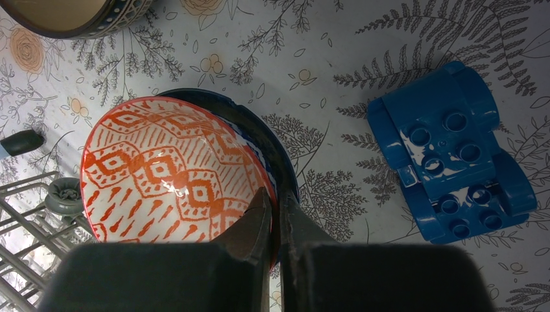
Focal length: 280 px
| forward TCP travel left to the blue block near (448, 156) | 0.2 inches |
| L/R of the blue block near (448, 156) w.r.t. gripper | right |
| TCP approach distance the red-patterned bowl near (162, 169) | 1.2 inches |
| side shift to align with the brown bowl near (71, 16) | 4.5 inches to the left |
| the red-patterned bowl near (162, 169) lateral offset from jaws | 2.9 inches to the left |
